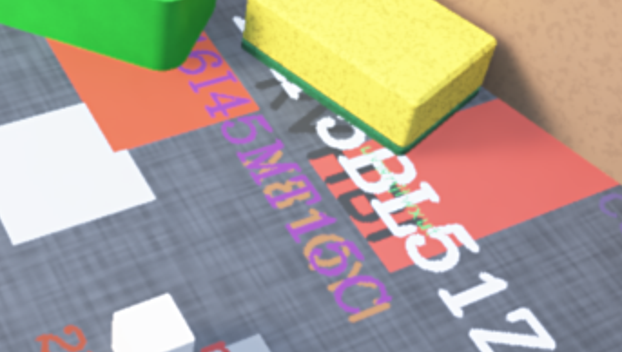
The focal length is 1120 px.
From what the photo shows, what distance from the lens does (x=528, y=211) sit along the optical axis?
49.3 cm

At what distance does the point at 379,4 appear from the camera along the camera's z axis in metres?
0.52

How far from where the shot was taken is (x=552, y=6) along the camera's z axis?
0.49 m

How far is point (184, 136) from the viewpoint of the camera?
491 millimetres
